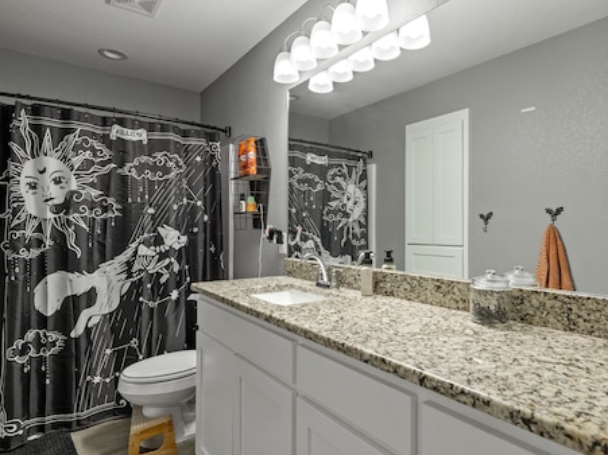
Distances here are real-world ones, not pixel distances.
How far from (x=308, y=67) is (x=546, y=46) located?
3.91 feet

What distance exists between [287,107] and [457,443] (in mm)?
1981

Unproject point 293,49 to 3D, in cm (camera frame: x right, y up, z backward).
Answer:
(-5, 92, -209)

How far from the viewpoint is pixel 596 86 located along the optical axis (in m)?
1.01

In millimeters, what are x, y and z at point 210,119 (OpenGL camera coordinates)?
(-739, 870, -3283)

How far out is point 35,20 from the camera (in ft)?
7.84

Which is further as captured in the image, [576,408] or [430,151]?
[430,151]

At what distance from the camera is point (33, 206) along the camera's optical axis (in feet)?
7.65

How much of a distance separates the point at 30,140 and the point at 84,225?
1.76ft

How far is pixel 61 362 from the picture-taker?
7.88 ft

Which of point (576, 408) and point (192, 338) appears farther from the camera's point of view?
point (192, 338)

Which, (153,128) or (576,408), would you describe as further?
(153,128)

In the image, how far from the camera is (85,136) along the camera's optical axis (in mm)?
2492

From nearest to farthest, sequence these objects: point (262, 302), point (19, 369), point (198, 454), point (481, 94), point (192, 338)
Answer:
point (481, 94) → point (262, 302) → point (198, 454) → point (19, 369) → point (192, 338)

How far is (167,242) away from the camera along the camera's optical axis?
2.72 metres

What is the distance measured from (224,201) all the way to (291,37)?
50.7 inches

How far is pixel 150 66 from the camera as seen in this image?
2.97 metres

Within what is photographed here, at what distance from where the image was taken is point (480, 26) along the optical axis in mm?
1326

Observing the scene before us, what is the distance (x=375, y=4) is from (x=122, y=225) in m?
1.96

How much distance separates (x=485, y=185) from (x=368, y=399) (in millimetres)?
805

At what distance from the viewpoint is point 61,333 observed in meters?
2.40

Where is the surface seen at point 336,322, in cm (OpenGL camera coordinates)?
(10, -28, -117)

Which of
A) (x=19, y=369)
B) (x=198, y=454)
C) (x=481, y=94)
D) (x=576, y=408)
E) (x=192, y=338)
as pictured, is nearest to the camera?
(x=576, y=408)
